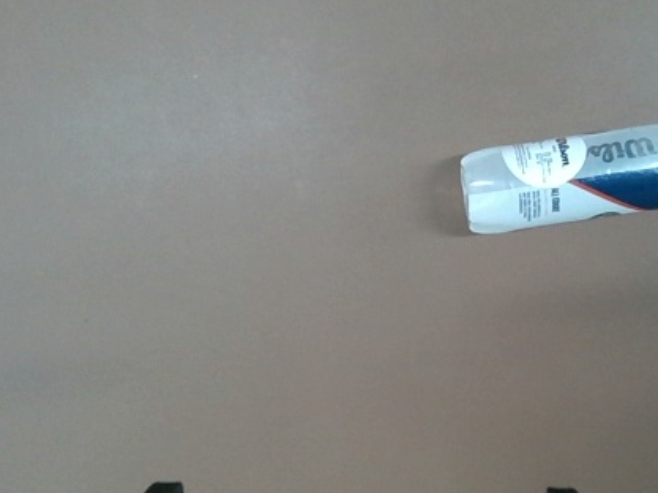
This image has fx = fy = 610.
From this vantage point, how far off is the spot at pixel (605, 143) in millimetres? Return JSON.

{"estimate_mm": 495}

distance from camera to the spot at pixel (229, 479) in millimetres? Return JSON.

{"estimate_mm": 663}

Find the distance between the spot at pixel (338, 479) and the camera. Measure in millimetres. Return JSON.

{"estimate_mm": 644}

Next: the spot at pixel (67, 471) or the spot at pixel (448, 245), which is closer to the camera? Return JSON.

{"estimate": "spot at pixel (448, 245)"}

